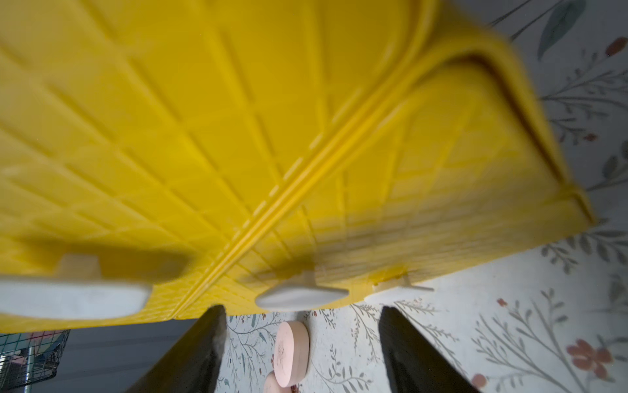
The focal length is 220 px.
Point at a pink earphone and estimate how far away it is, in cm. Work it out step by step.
Location: (292, 350)
Edge pixels: (274, 352), (308, 355)
Size in pixels = √((308 − 274)² + (355 − 352)²) = 34 px
Physical size ≈ 3.9 cm
Depth = focal length × physical size / size in pixels = 220 × 3.9 / 34 = 25.2 cm
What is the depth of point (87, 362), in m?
0.493
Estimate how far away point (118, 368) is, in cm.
52.5
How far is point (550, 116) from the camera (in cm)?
12.7
